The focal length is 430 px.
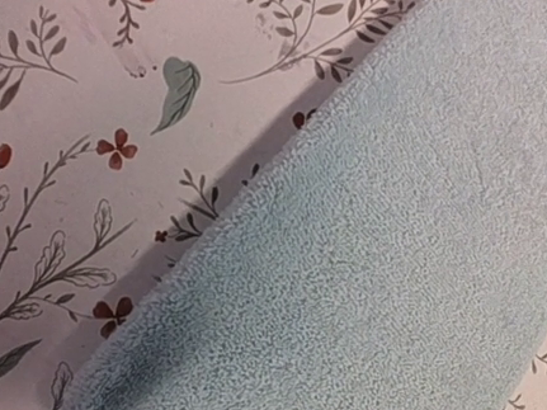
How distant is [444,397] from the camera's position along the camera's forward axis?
173mm

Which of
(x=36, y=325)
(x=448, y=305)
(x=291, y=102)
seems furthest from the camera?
(x=448, y=305)

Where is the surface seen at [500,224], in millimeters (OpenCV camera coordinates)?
(107, 8, 185)

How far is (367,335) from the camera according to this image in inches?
6.24

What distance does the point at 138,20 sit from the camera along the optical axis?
0.137m

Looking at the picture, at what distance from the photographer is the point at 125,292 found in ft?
0.426

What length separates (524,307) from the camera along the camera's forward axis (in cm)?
18.7

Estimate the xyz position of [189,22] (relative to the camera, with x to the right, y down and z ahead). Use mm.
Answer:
(-28, -65, 143)

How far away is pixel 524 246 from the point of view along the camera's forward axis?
0.189 m

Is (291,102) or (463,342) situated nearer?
(291,102)

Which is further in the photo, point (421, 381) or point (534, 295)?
point (534, 295)

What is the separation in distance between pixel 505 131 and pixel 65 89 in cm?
19.2

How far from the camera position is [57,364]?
4.76 inches

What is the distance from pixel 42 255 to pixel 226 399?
0.079 metres

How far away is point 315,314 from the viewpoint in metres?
0.152

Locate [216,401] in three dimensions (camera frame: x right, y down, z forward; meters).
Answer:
(-0.018, 0.068, 0.137)

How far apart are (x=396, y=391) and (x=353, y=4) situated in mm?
159

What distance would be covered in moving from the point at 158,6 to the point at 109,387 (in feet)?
0.432

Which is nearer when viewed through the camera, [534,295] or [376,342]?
[376,342]

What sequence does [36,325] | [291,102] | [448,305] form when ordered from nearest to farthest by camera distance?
[36,325] < [291,102] < [448,305]

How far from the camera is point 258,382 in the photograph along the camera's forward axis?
5.61 inches

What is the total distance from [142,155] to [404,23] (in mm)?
122
